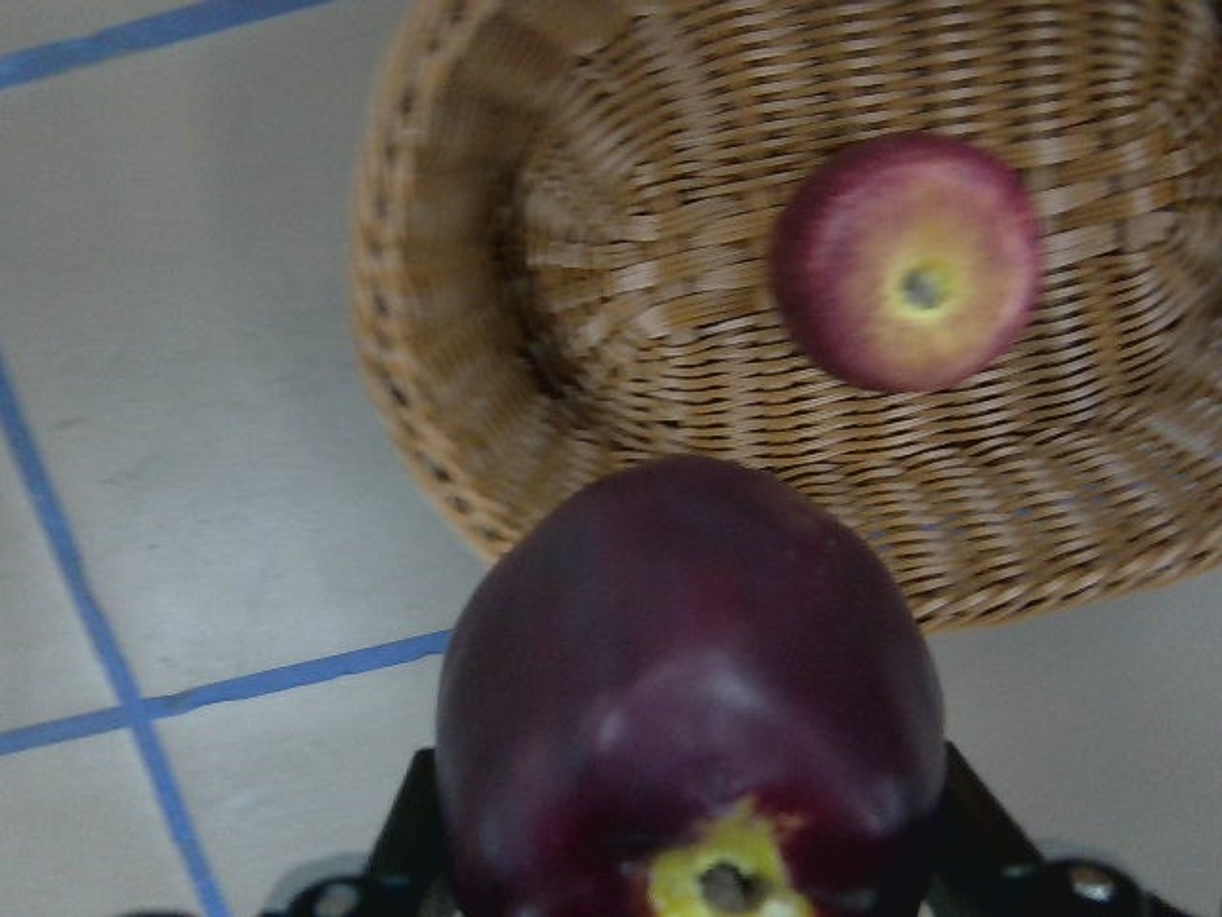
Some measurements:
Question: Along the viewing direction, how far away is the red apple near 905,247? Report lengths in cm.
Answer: 24.0 cm.

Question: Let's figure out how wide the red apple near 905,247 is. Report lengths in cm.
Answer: 7.3 cm.

